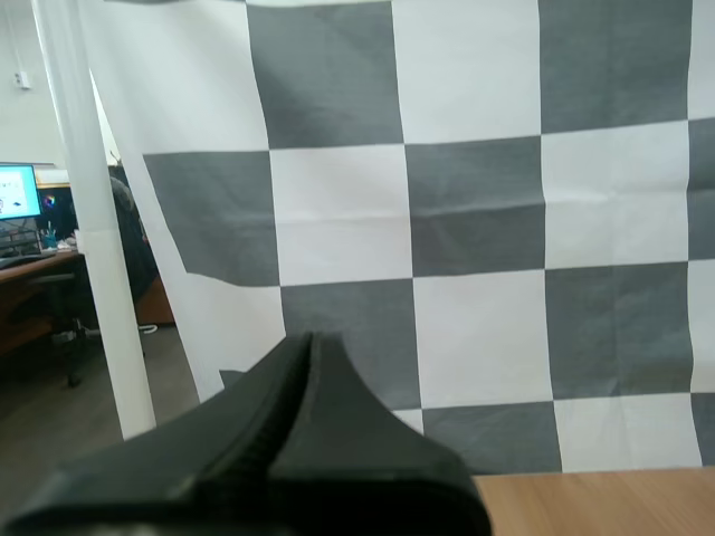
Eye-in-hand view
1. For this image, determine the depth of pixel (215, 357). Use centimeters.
~53.3 centimetres
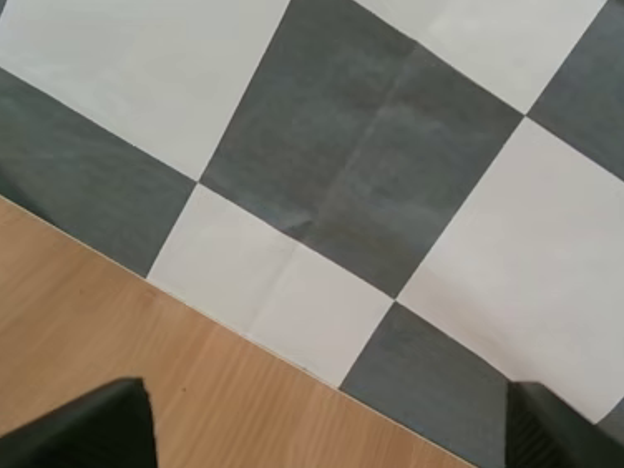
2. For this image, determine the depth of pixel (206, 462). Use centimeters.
~38.6 centimetres
